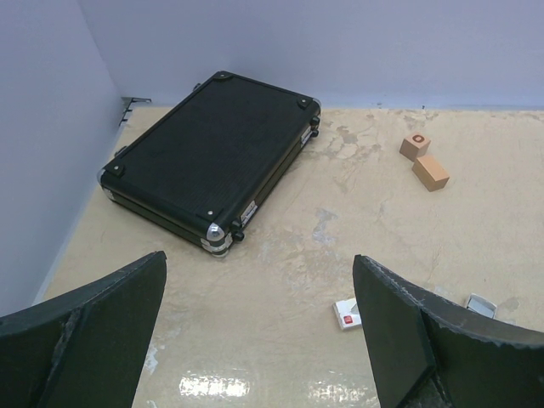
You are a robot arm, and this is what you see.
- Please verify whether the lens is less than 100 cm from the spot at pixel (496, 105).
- yes
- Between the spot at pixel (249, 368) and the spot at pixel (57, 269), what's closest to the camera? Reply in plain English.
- The spot at pixel (249, 368) sits closer.
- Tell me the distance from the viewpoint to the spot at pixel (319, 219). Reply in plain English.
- Somewhere near 46.3 cm.
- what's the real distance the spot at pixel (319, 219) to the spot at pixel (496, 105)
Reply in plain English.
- Approximately 43.4 cm.
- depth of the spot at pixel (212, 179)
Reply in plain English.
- About 42.8 cm.
